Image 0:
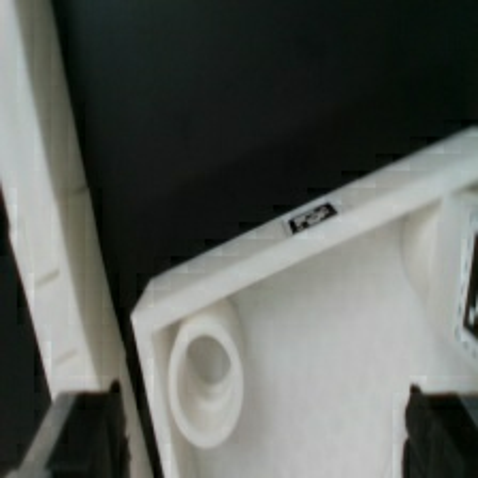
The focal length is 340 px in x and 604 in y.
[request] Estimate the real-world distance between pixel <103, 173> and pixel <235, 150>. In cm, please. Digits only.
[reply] 6.5
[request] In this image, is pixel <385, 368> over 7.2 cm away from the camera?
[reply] yes
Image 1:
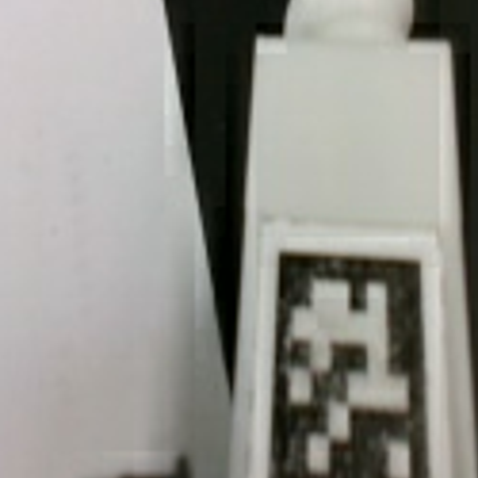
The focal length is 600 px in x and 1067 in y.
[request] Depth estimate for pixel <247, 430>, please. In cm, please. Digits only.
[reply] 7.4
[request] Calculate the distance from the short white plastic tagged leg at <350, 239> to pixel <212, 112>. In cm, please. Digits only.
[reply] 5.2
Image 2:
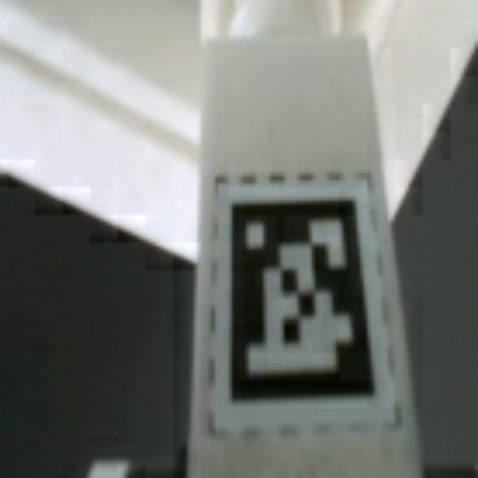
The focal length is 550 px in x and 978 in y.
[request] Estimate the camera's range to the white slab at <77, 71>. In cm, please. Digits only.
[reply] 13.4
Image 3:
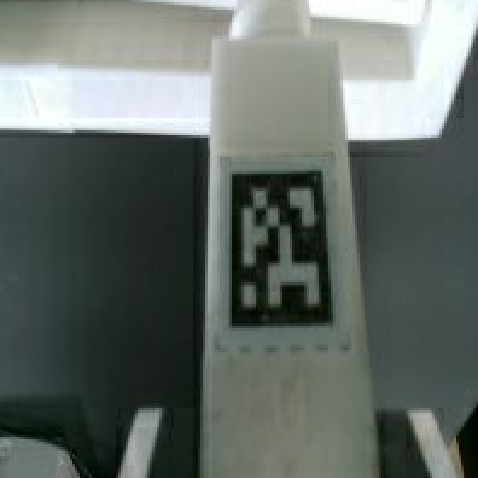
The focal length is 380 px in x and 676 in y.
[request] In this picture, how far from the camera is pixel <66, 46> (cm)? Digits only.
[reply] 16.9
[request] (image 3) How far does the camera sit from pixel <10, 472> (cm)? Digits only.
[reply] 39.2
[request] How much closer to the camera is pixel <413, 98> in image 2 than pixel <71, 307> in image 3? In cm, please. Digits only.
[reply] 16.9
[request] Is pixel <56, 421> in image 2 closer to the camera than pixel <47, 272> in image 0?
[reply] no
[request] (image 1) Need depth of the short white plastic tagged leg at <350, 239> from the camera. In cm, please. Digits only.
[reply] 8.0
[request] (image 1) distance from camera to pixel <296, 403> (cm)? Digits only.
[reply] 7.4
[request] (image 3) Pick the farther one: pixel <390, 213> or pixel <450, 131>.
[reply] pixel <390, 213>
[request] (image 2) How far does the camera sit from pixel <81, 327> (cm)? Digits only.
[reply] 21.4
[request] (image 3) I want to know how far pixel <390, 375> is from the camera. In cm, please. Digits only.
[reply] 34.3
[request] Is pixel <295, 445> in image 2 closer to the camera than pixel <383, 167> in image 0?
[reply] yes
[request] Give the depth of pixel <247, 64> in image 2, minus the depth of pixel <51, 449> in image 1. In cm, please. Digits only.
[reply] -2.0
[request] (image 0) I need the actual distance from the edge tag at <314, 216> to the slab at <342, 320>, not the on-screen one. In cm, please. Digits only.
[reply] 4.1
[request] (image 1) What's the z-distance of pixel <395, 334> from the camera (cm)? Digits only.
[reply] 7.5
